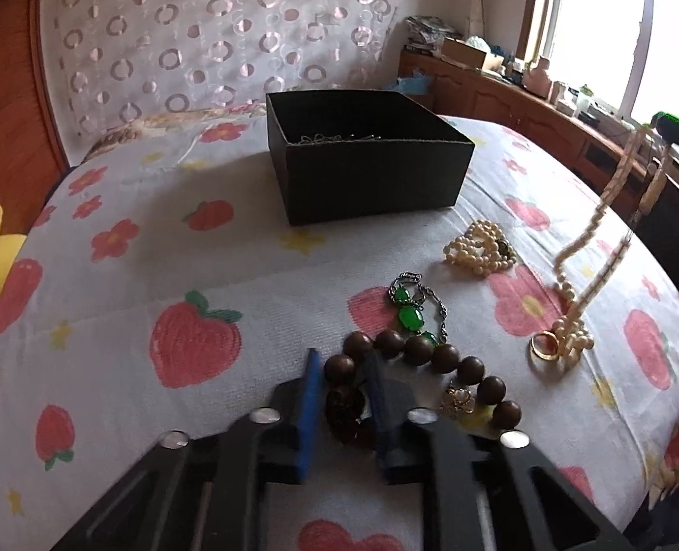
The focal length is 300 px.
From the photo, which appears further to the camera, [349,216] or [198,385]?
[349,216]

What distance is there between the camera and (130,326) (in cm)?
13.3

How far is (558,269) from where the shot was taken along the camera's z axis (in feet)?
0.614

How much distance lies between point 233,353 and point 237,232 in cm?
8.5

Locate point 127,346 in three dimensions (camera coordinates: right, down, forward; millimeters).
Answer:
(-109, 35, 125)

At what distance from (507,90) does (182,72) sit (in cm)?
187.4

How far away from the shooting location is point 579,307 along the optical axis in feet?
0.448

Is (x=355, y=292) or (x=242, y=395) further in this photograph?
(x=355, y=292)

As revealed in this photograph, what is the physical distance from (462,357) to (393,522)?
84 millimetres

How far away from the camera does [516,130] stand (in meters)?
1.206

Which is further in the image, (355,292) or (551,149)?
(551,149)

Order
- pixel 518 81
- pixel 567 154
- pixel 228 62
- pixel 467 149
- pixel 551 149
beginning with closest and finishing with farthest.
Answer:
1. pixel 467 149
2. pixel 567 154
3. pixel 551 149
4. pixel 518 81
5. pixel 228 62

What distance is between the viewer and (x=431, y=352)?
128 millimetres

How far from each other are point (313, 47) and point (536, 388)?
216.3 cm

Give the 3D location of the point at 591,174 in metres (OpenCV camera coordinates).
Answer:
(1.067, -0.440, 0.902)

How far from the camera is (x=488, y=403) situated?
11.5 cm

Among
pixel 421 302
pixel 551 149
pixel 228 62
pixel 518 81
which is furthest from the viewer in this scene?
pixel 228 62

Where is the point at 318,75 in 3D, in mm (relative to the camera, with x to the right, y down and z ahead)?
(-150, -1374, 1747)

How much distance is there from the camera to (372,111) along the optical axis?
26.0cm

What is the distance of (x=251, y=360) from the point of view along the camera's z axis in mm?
129

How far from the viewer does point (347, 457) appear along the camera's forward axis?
4.07 inches

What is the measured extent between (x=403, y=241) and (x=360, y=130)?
0.479 feet

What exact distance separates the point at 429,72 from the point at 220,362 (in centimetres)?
213.6
